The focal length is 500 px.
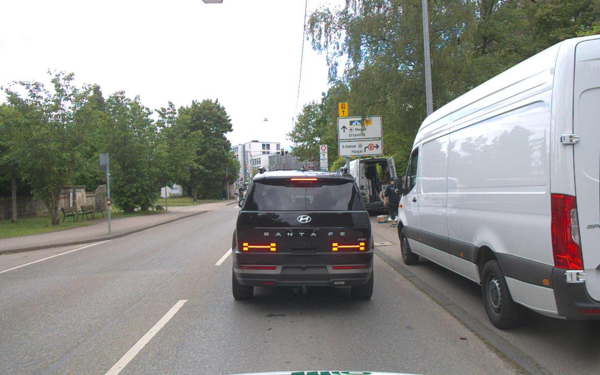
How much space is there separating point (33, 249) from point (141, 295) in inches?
389

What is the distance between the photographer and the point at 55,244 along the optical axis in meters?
15.9

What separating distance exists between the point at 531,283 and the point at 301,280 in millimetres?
2513

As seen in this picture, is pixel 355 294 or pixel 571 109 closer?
pixel 571 109

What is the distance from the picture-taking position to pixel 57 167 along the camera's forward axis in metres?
21.1

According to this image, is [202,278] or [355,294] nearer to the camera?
[355,294]

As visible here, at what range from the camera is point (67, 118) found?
23.5m

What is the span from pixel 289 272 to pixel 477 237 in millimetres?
2255

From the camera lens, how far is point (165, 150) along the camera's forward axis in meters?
32.9

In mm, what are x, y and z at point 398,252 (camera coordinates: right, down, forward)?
(2126, 1458, 11439)

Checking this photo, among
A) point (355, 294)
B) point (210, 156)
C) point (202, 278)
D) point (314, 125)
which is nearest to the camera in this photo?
point (355, 294)

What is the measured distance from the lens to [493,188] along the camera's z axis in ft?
17.6

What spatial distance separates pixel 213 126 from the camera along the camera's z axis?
58.7 m

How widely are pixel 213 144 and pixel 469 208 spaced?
54.4 m

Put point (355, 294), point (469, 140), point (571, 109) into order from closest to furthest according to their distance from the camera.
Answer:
point (571, 109), point (469, 140), point (355, 294)

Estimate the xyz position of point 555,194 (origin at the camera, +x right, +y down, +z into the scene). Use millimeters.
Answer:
(2054, 77, 4137)

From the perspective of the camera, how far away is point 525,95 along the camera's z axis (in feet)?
15.6

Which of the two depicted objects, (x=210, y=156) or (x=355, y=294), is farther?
(x=210, y=156)

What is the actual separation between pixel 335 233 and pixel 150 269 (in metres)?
4.97

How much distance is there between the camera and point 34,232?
63.4ft

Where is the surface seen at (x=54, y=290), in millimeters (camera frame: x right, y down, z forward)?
(-3988, 1606, 8032)

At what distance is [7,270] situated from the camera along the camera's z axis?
1115cm

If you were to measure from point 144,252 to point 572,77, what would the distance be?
10980 millimetres
